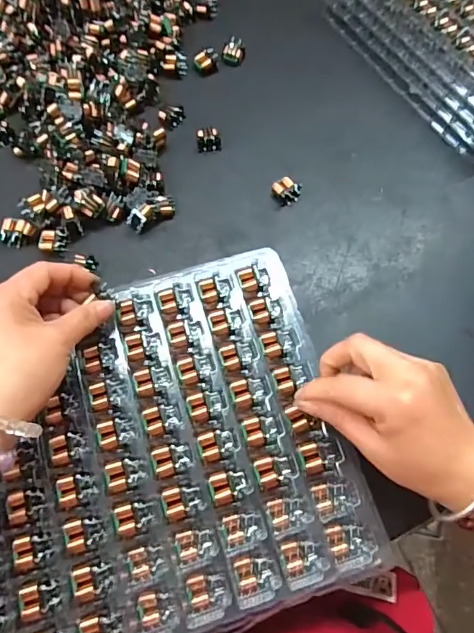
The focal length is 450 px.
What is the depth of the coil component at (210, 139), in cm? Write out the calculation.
Endpoints: (208, 127), (208, 152)
Actual size ≈ 2.4 cm
Apparent size = 152 − 127 = 25 px
Distance = focal length × actual size ÷ apparent size = 450 × 2.4 ÷ 25 = 43.2 cm
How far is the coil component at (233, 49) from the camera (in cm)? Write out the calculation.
Endpoints: (233, 36), (233, 66)
Actual size ≈ 3.1 cm
Apparent size = 66 − 36 = 30 px
Distance = focal length × actual size ÷ apparent size = 450 × 3.1 ÷ 30 = 46.5 cm
